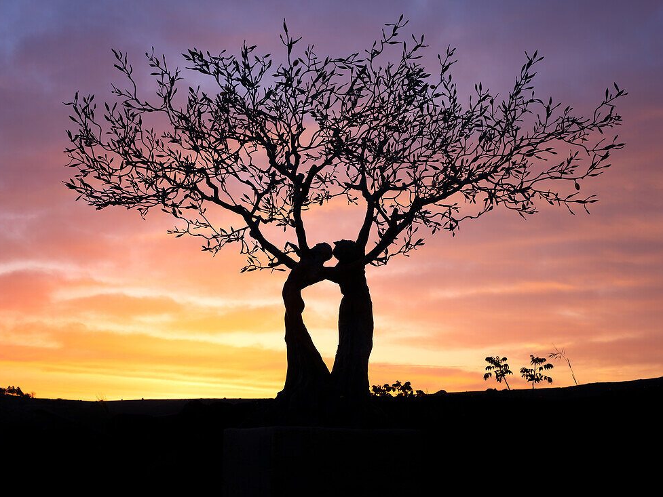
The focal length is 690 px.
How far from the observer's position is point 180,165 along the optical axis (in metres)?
13.9

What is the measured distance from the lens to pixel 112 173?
14402 mm

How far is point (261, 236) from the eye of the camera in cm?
1353

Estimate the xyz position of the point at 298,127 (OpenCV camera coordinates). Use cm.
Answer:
(-65, -238, 1368)

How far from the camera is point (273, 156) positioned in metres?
13.6

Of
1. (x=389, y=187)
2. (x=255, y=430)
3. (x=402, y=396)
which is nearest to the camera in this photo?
(x=255, y=430)

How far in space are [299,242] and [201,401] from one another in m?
8.97

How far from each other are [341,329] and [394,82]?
5326mm

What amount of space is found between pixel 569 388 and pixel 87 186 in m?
14.6

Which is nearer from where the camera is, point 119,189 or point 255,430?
point 255,430

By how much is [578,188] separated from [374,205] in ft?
14.6

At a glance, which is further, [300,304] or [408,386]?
[408,386]

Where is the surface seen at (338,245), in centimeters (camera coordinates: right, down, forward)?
(14, -6, 1441)

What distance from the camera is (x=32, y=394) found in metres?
22.7

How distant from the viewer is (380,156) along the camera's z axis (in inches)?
546

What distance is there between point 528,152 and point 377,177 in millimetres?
3283

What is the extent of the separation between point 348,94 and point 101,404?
1279cm

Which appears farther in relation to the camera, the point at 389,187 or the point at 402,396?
the point at 402,396

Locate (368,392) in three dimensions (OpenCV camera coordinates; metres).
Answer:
(0.75, 2.92, 14.12)

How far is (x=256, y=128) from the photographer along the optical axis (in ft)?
45.1

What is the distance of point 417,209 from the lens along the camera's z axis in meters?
14.1

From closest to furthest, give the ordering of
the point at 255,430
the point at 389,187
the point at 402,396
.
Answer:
the point at 255,430 → the point at 389,187 → the point at 402,396

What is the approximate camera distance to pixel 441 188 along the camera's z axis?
14.1 meters
